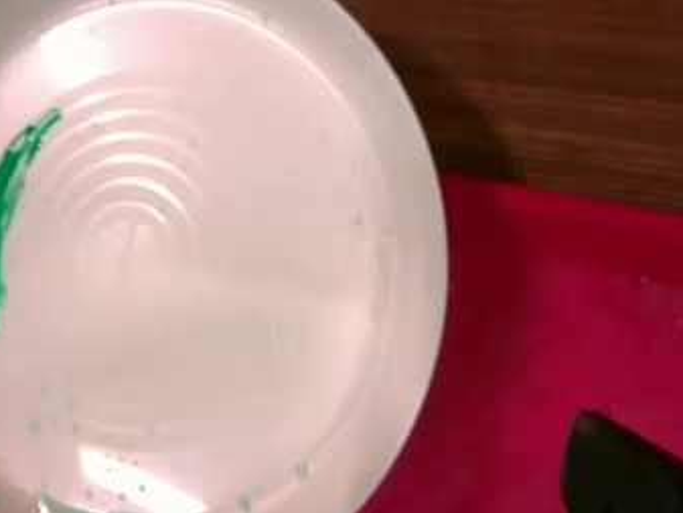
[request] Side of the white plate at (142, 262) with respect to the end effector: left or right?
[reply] Left.
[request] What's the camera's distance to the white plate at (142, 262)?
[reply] Roughly 21.5 centimetres.
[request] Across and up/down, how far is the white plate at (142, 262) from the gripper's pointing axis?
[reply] The gripper should go 3.9 centimetres to the left and 3.7 centimetres down.
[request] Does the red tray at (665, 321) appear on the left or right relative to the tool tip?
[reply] I'm going with right.
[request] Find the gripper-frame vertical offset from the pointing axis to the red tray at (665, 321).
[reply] The up/down offset of the red tray at (665, 321) from the tool axis, in the gripper frame, is 2.9 centimetres down.
